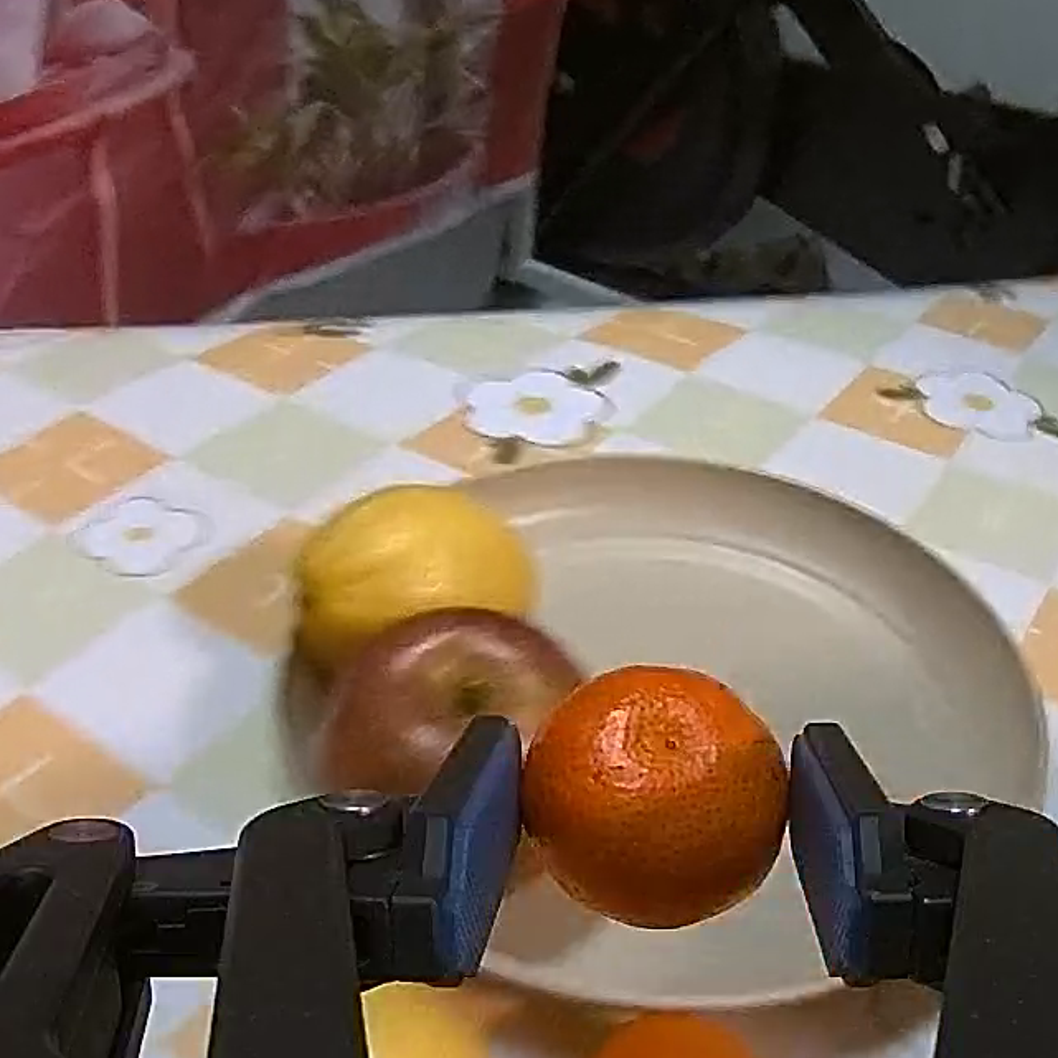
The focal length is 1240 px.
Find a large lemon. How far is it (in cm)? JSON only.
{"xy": [403, 552], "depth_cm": 29.2}
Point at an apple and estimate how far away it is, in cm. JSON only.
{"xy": [403, 700], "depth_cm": 24.7}
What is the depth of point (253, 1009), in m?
0.072
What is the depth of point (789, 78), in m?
1.361
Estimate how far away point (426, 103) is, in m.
1.223
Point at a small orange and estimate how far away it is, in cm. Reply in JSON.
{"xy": [651, 798], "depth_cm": 14.1}
